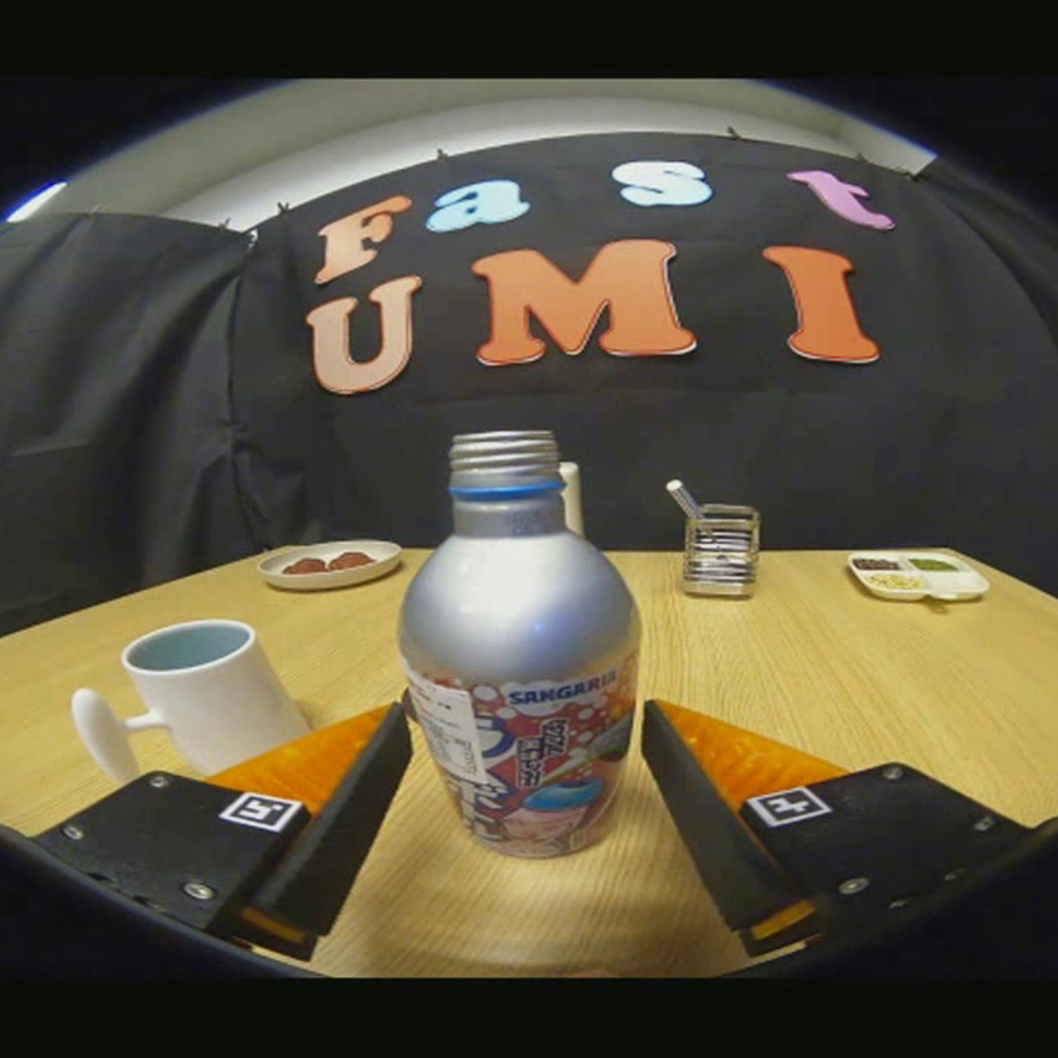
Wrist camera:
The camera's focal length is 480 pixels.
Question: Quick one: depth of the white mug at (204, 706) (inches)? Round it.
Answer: 7 inches

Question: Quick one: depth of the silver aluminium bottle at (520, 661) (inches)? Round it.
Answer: 5 inches

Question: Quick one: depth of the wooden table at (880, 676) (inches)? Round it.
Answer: 10 inches

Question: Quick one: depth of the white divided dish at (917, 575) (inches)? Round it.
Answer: 16 inches

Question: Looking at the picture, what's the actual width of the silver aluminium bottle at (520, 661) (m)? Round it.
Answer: 0.07 metres

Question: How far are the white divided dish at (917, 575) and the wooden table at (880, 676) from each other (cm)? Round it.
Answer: 26 centimetres

